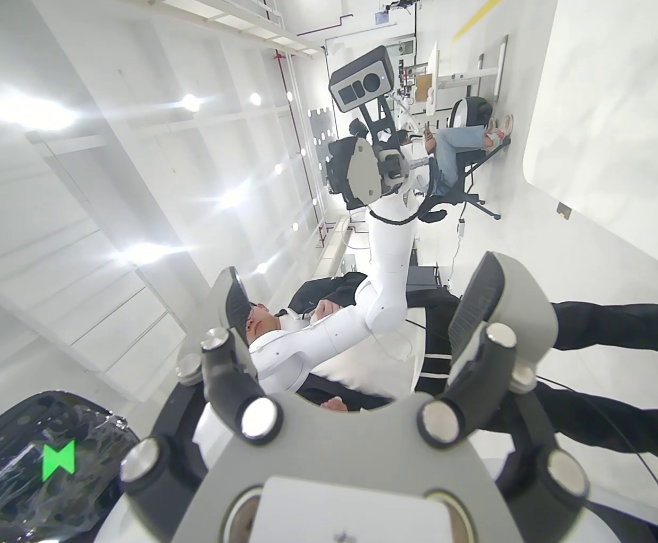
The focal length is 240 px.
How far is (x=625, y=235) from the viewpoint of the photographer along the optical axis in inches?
8.80

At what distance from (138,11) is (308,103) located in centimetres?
352.0

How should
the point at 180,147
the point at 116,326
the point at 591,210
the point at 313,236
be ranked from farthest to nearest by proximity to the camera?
the point at 313,236, the point at 180,147, the point at 116,326, the point at 591,210

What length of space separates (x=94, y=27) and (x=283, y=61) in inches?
145.42

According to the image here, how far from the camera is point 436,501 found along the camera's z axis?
0.049m

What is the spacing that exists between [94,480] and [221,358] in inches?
21.79

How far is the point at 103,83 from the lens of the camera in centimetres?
255.6

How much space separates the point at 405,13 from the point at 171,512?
7.310 m

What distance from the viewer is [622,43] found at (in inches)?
8.01

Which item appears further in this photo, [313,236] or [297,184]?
[313,236]

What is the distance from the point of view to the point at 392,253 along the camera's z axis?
1.411 ft

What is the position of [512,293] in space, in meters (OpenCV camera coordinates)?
(0.063, 0.007, 0.075)

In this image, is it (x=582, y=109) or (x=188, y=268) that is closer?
(x=582, y=109)

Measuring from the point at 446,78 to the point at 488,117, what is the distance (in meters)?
0.597

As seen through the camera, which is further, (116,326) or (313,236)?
(313,236)

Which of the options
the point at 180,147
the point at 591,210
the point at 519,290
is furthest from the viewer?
the point at 180,147

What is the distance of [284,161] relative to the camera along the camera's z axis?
4885mm

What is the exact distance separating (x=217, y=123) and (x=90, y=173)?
178.3 centimetres

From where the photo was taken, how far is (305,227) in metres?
5.952

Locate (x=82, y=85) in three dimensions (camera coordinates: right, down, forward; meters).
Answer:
(-2.431, -1.862, 2.438)

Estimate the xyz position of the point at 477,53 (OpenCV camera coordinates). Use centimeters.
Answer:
(167.0, -244.9, 230.1)

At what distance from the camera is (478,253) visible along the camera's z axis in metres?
2.594

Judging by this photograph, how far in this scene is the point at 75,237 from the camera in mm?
2581
